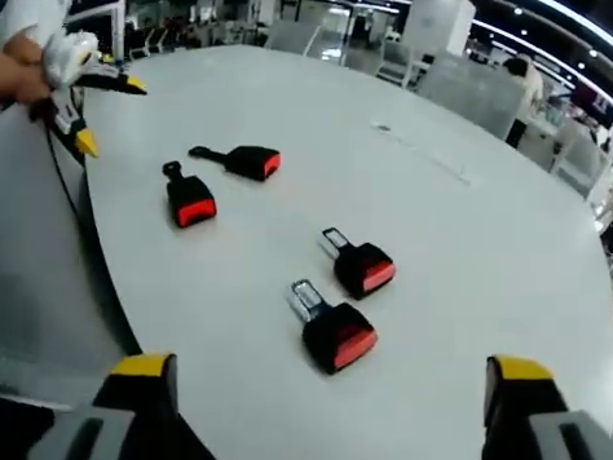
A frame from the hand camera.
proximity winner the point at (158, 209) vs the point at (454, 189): the point at (158, 209)
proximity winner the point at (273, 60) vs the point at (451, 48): the point at (273, 60)
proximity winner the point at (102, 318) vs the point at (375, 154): the point at (102, 318)
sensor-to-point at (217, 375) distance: 18.7 cm
